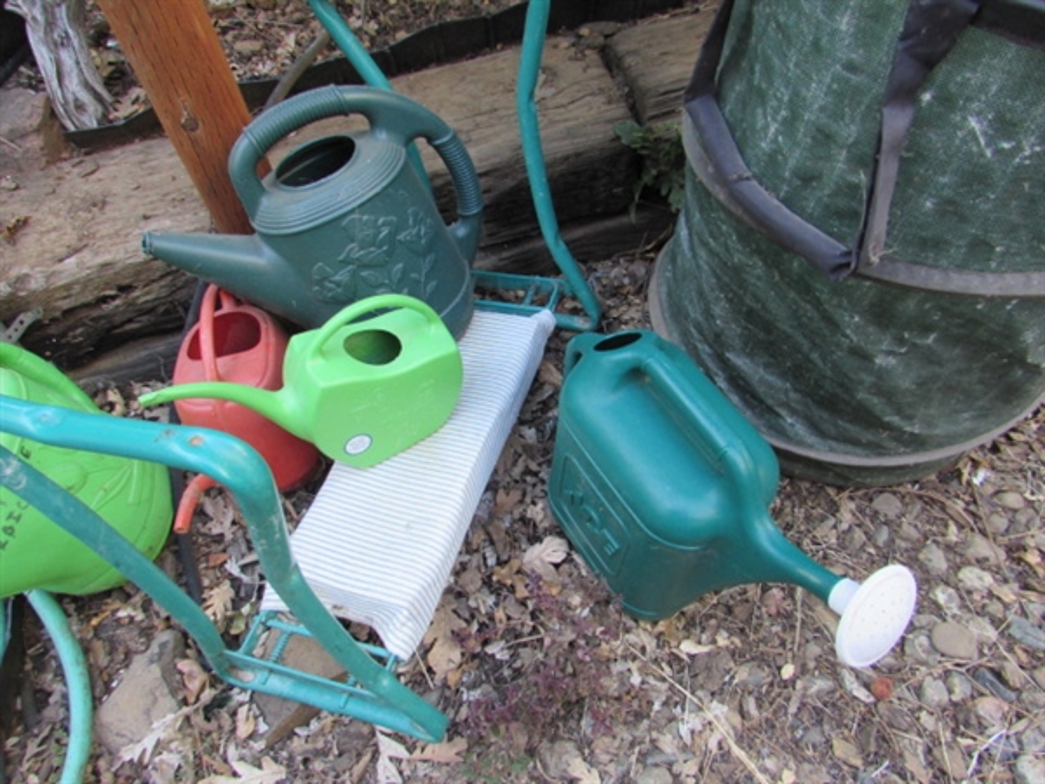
The estimated depth of the small green watering can seen at (688, 493) from the camera is 864 millimeters.
The depth of the red watering can seen at (249, 366) is 1039 millimeters.
The image puts the spot at (749, 255) at a depth of 945 millimeters.
